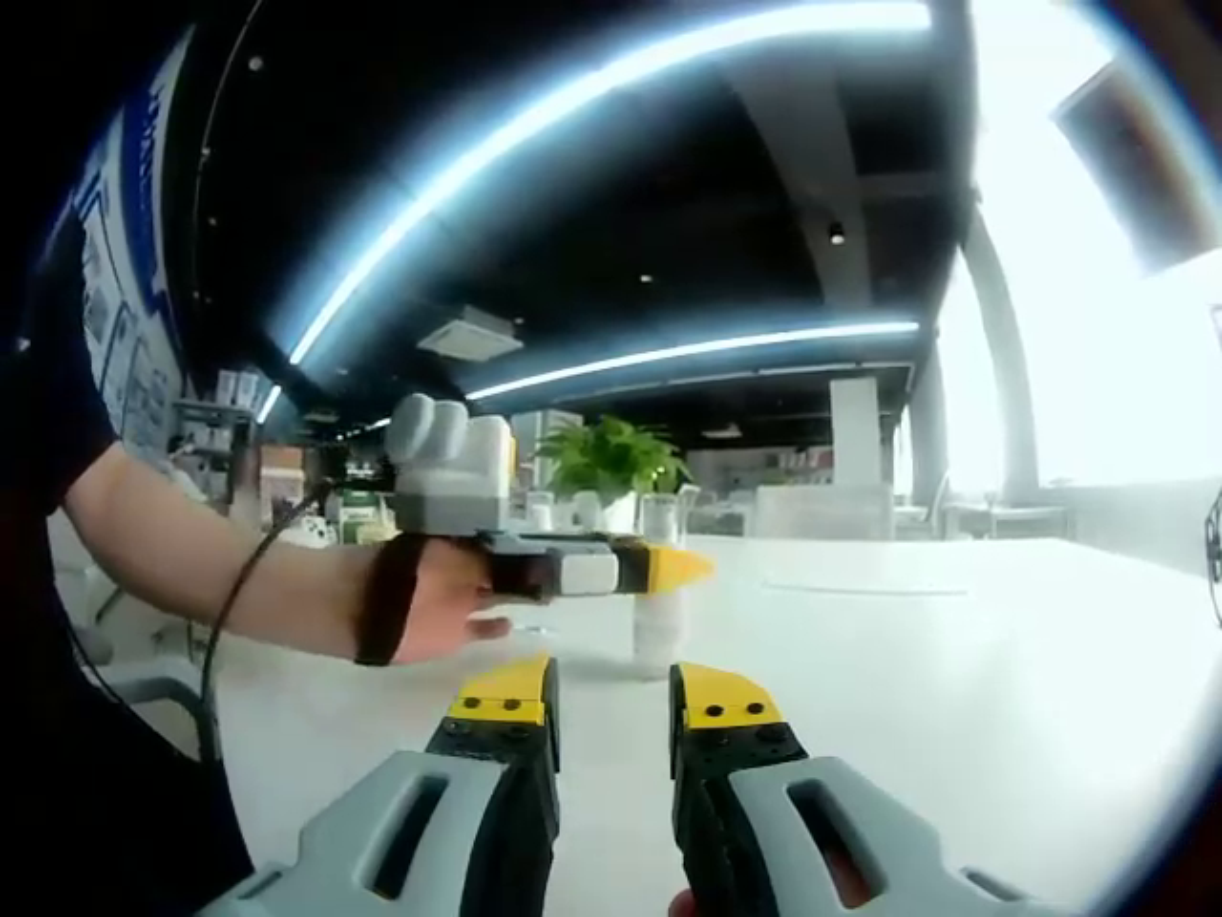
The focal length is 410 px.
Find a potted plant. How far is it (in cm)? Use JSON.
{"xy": [608, 459], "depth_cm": 93.8}
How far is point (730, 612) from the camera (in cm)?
40.9
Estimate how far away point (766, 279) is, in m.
2.94
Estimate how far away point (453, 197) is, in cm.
207.1
